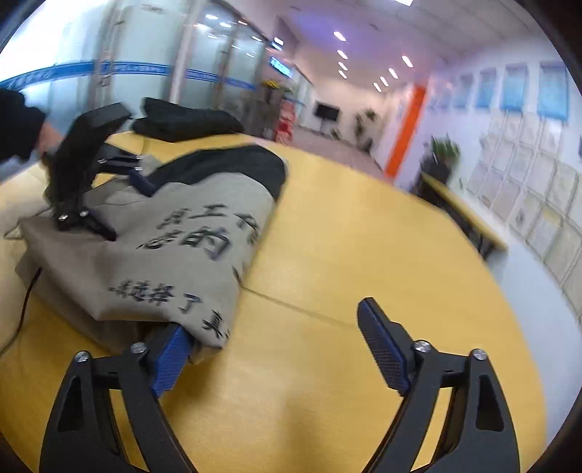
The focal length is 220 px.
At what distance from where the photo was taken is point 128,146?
489 millimetres

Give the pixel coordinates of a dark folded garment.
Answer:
(181, 120)

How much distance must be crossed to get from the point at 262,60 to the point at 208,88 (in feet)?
5.088

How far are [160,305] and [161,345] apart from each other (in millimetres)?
25

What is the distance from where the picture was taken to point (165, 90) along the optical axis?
1.701 metres

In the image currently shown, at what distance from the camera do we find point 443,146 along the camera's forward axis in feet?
6.145

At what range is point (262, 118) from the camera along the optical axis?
4059 millimetres

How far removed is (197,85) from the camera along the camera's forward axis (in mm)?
2129

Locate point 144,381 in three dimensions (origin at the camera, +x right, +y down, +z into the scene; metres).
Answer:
(-0.043, 0.045, 0.051)

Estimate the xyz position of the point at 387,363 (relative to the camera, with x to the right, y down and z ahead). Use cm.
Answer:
(4.3, 4.9, 7.3)

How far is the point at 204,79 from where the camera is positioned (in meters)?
2.171

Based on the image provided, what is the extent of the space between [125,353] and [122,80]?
86.82 inches

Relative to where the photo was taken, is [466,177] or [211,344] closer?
[211,344]

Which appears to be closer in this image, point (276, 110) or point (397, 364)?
point (397, 364)

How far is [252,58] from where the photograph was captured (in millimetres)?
2828

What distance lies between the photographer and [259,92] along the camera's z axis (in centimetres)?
355.0

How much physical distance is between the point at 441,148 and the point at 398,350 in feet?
9.144

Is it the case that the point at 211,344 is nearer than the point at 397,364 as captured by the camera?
No
